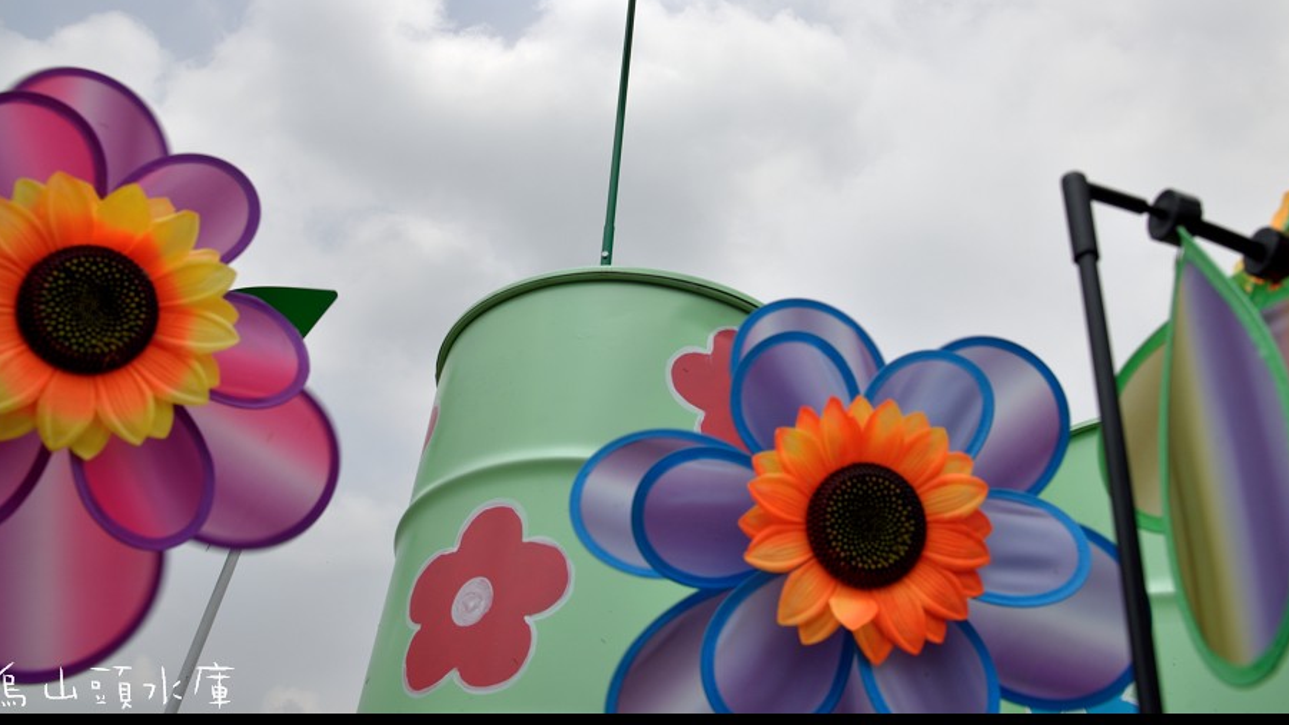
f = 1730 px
### Compute the depth of the pinwheel near (1285, 369) in camera coordinates. Report lengths in millimeters.
Approx. 922 millimetres.

### Is the plastic petal near (1232, 475) less than 2200 millimetres out from the lens? Yes or no?
Yes.

### Of the spot at pixel (570, 326) and the purple petal near (56, 587), which sits deeper in the scene?
The spot at pixel (570, 326).

### the depth at the purple and pink pinwheel near (116, 372) in millimeters?
Approx. 1100 millimetres.

